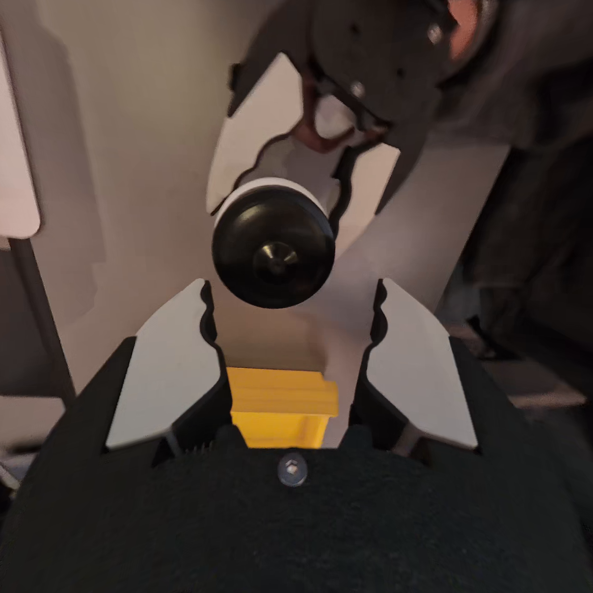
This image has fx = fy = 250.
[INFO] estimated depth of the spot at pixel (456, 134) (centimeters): 30
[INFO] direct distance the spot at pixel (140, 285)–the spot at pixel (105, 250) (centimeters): 6
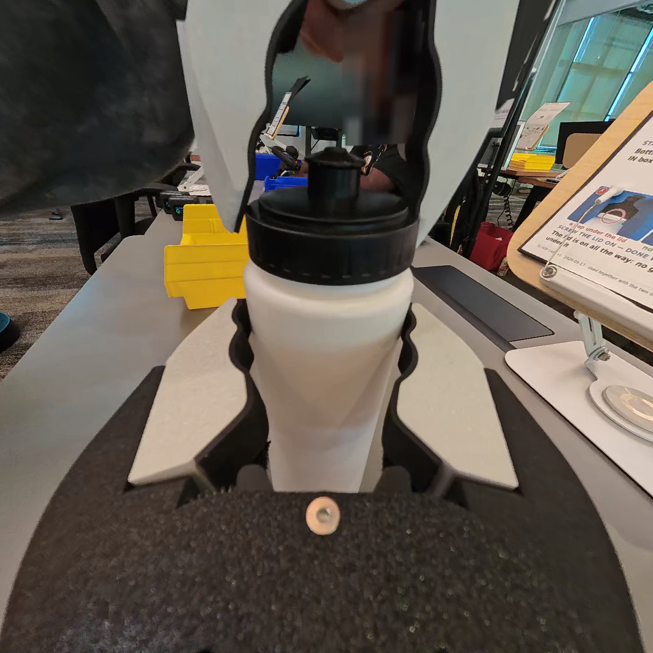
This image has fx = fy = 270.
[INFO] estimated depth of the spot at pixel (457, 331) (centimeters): 40
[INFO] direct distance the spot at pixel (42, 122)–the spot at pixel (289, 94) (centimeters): 237
